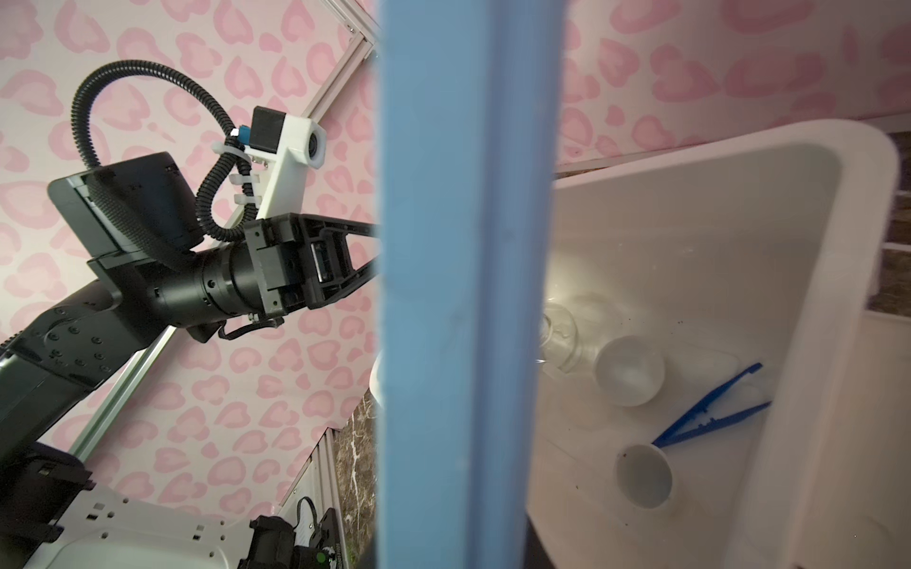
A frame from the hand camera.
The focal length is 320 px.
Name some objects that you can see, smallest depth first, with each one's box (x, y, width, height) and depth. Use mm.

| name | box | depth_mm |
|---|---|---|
| blue plastic tweezers | [652, 363, 120, 85] | 266 |
| white plastic cup | [614, 443, 63, 68] | 269 |
| white plastic cup | [594, 336, 71, 71] | 320 |

